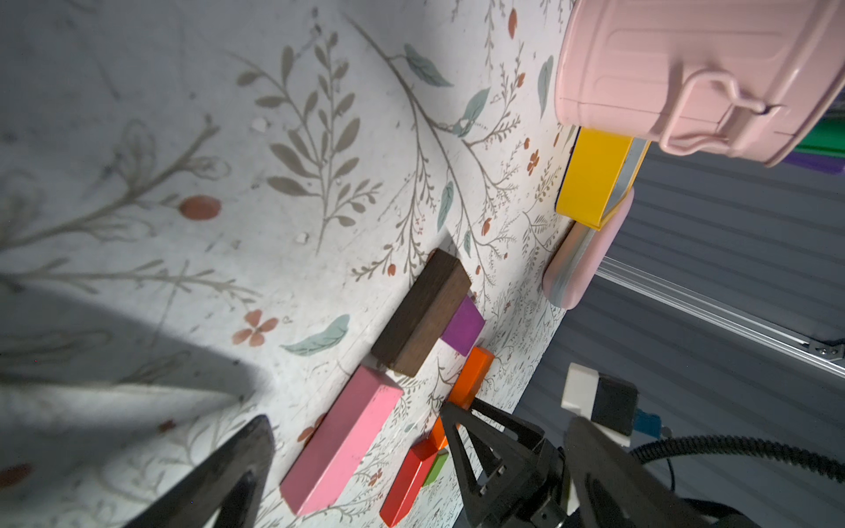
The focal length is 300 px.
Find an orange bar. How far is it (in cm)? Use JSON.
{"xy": [471, 378], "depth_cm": 25.8}
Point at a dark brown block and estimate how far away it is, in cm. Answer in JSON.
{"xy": [418, 323], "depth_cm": 14.1}
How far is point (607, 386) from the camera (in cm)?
19.7
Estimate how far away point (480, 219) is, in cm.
17.9
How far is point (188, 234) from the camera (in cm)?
6.8
